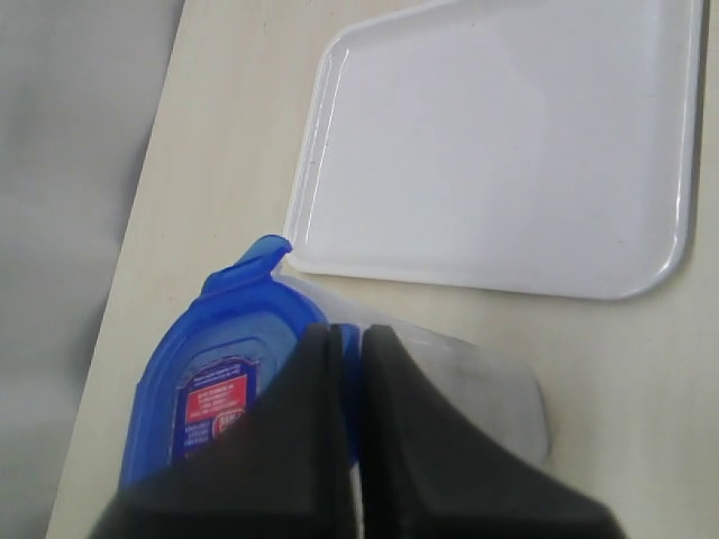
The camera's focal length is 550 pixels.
foreground pick, the point at (307, 170) vs the point at (590, 129) = the point at (590, 129)
foreground pick, the point at (216, 321) vs the point at (18, 55) = the point at (216, 321)
foreground pick, the point at (700, 180) vs the point at (547, 151) = the point at (700, 180)
camera depth of the point at (45, 364) = 21.4 inches
spatial distance the point at (216, 321) to the point at (18, 55) = 18.9 inches
